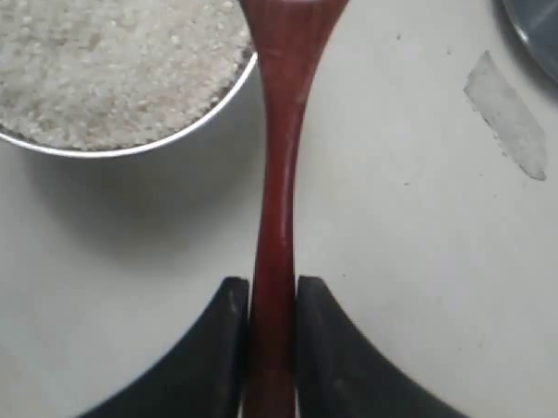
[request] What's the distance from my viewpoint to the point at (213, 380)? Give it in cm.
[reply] about 7.3 cm
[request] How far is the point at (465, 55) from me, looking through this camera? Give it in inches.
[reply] about 11.1 in
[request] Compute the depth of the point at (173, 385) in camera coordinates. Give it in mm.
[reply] about 71 mm
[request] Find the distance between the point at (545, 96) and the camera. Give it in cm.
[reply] about 29.7 cm
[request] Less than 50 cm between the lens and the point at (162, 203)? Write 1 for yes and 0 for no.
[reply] 1
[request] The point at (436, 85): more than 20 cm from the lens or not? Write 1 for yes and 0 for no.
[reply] 1
